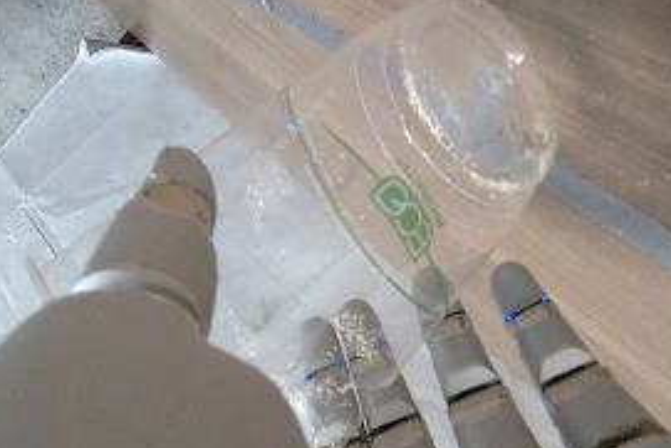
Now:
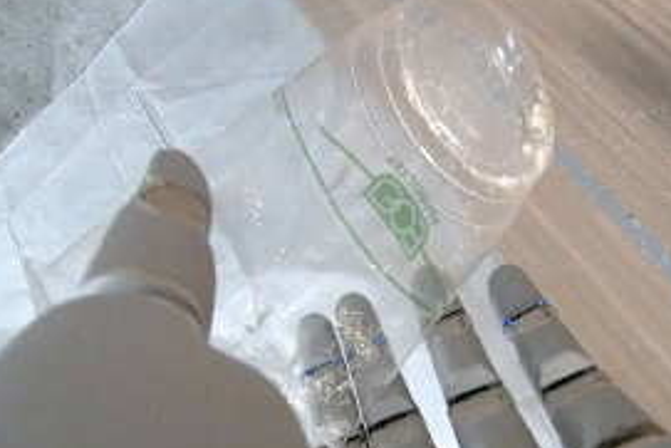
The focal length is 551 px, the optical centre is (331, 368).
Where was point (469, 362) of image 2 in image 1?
moved
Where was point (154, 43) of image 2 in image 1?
[42, 155]
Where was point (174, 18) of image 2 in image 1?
[64, 126]
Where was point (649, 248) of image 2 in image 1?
out of view
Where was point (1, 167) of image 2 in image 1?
out of view
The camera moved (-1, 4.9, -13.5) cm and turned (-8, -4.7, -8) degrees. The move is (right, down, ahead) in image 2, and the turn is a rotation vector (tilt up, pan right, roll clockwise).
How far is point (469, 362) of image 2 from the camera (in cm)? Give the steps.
Match in image 1: it moved, so can't triangulate
Depth ≈ 14.0 cm
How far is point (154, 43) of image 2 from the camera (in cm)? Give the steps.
Match in image 1: (42, 155)
Lens distortion: small, but non-square pixels can throw off triangulation
Depth ≈ 91.6 cm
